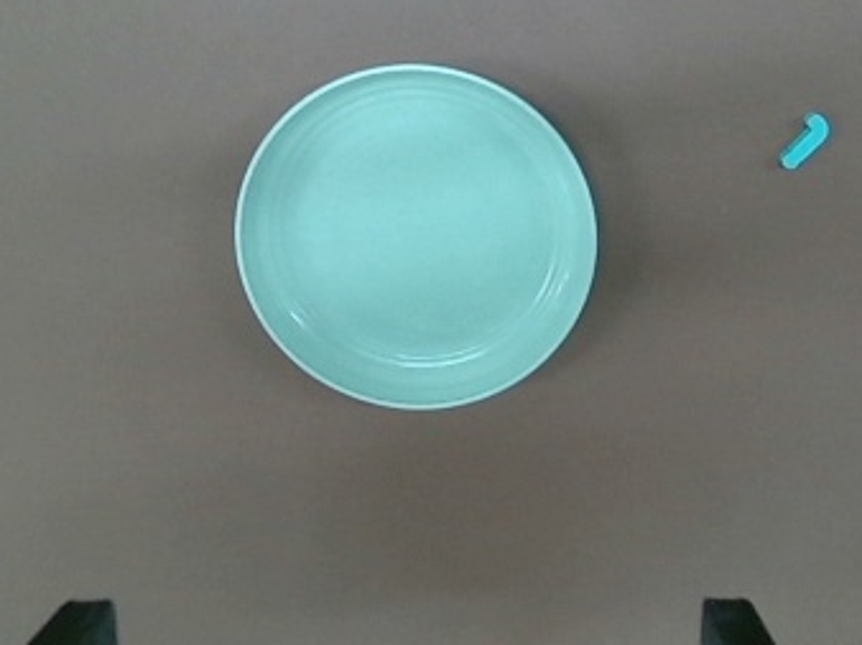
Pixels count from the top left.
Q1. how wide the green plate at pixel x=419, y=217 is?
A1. 197 mm.

